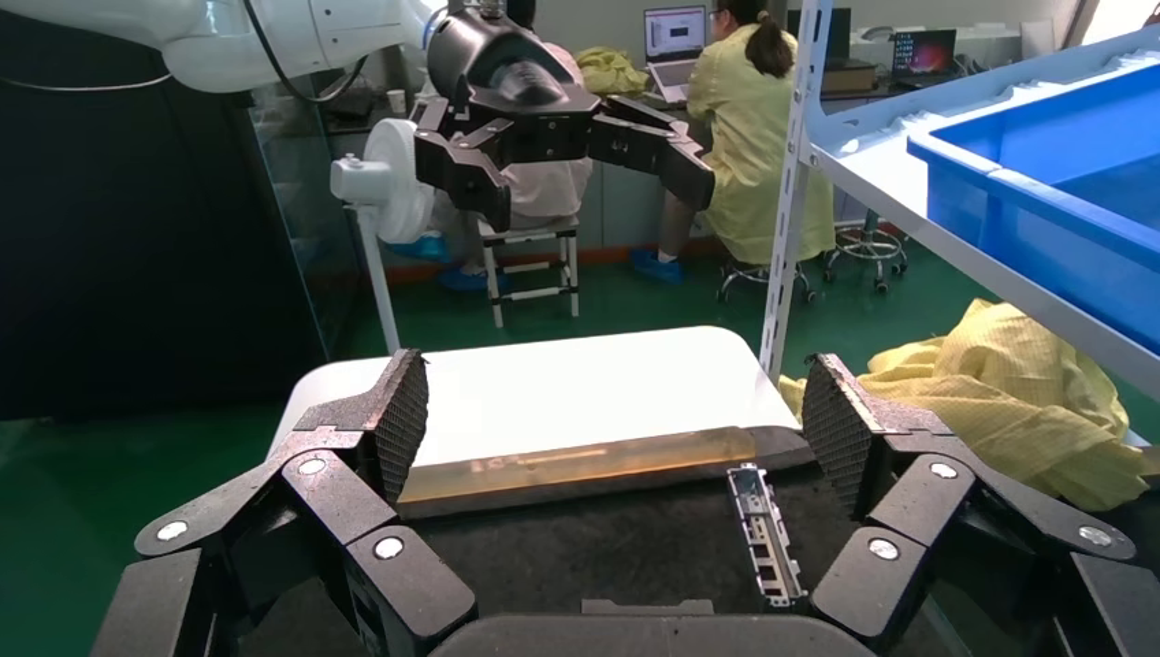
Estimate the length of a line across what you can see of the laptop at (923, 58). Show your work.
Physical span ≈ 25.5 cm
Endpoints: (893, 58), (952, 58)
Span in pixels = 952 − 893 = 59 px
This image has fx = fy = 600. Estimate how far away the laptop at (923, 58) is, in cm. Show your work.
Distance = focal length × physical span / span in pixels = 600 × 25.5 / 59 = 259.3 cm
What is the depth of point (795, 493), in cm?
54.7
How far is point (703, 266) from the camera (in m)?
2.801
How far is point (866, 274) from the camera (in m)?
2.736
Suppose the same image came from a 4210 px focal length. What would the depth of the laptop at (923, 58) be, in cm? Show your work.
Distance = focal length × physical span / span in pixels = 4210 × 25.5 / 59 = 1819.6 cm
